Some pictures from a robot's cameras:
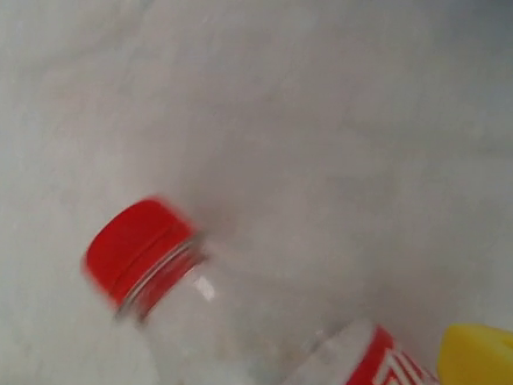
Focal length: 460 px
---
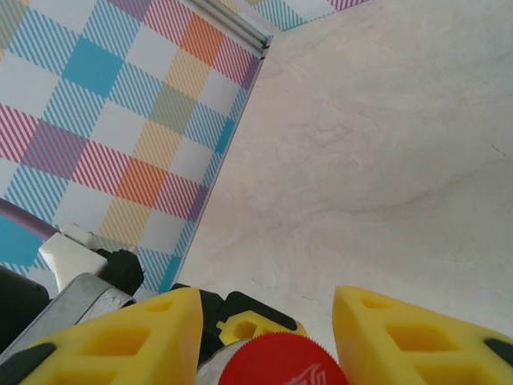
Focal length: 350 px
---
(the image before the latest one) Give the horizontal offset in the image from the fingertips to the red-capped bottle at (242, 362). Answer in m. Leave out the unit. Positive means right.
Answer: +0.011
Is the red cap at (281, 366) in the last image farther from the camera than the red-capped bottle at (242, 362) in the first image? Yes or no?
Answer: No
